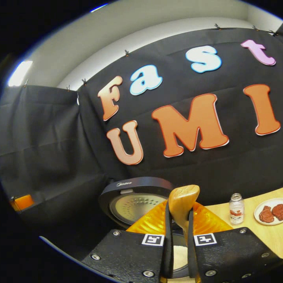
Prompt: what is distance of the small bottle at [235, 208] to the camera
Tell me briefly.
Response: 30.4 centimetres from the camera.

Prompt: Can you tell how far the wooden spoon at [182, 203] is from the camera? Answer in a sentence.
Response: It's about 9.9 centimetres away.

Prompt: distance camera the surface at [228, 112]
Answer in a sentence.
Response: That's 49.4 centimetres.

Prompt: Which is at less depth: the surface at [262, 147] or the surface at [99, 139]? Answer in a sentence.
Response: That would be the surface at [262, 147].

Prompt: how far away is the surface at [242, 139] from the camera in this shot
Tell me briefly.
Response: Roughly 47.2 centimetres from the viewpoint.

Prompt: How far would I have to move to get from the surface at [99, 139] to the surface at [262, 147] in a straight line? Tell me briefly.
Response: ~113.1 centimetres

